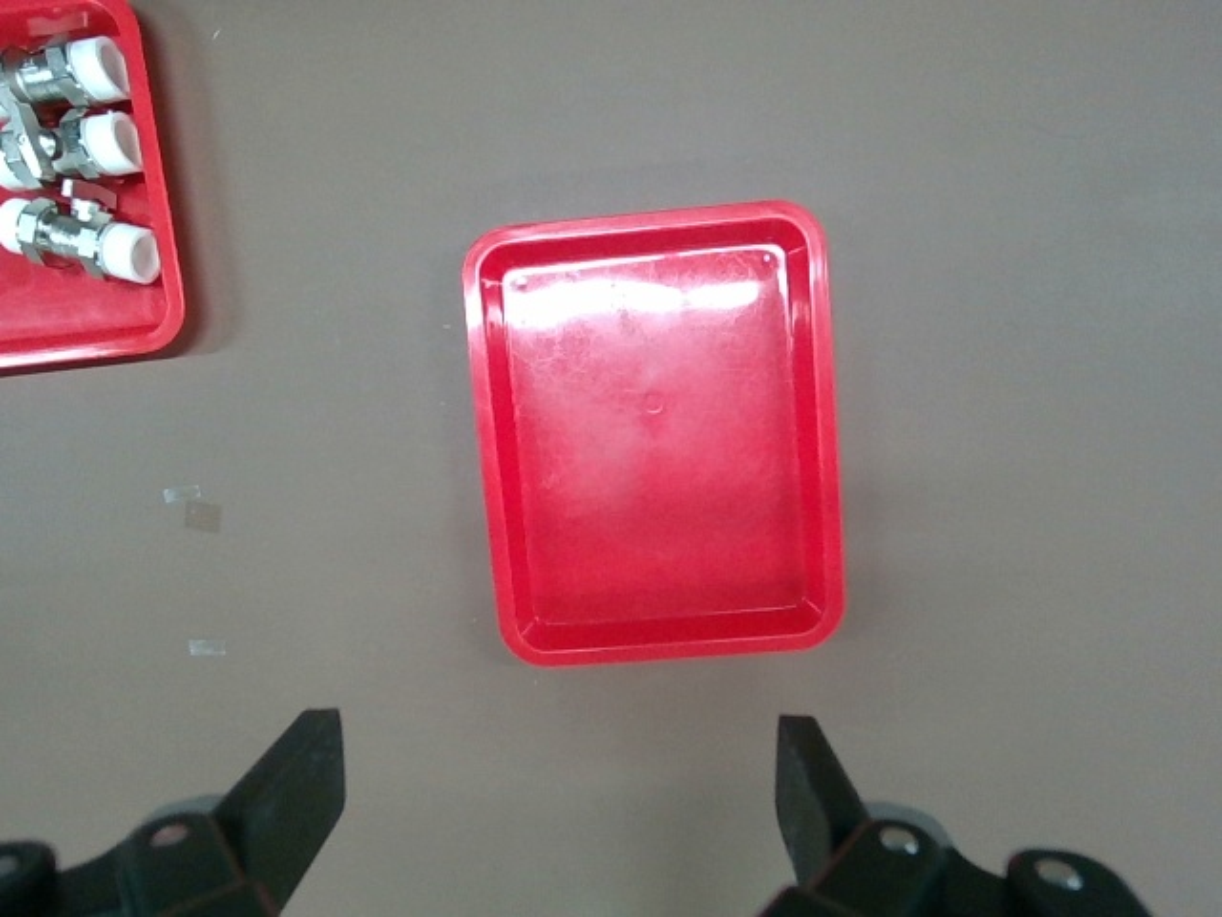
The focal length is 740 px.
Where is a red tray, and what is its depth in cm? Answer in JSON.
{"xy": [650, 430], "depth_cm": 57.5}
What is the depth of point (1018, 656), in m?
0.58
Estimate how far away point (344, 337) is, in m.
0.58
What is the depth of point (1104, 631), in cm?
57.7
